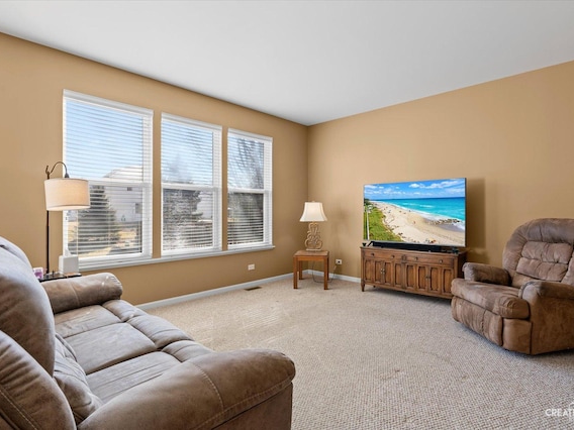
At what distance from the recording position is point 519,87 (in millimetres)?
3691

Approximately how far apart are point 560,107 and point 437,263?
221 centimetres

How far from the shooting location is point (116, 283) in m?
2.57

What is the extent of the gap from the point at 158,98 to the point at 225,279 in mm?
2599

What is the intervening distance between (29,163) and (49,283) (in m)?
1.54

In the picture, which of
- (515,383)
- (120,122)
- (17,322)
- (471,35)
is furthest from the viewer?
(120,122)

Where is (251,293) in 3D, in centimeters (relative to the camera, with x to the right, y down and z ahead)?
(-51, 114, 468)

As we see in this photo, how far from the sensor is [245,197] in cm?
511

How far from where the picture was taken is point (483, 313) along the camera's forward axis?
2.80 meters

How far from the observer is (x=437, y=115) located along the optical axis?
439 centimetres

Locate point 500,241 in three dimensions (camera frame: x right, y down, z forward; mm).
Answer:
(2657, 333, 3871)

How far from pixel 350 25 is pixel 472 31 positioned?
1.13 metres

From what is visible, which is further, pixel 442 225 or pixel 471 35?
pixel 442 225

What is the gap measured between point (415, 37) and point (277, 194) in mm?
3190

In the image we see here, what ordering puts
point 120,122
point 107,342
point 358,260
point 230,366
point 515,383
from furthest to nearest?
point 358,260, point 120,122, point 515,383, point 107,342, point 230,366

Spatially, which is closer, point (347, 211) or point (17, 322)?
point (17, 322)

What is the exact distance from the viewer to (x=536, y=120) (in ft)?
11.8

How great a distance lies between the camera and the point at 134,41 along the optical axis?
3.13 meters

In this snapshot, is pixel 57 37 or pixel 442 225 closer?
pixel 57 37

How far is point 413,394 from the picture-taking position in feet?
6.72

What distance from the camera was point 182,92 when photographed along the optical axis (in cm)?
429

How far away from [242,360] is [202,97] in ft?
13.5

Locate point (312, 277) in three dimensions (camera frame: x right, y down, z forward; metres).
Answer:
(0.48, 1.13, 5.81)
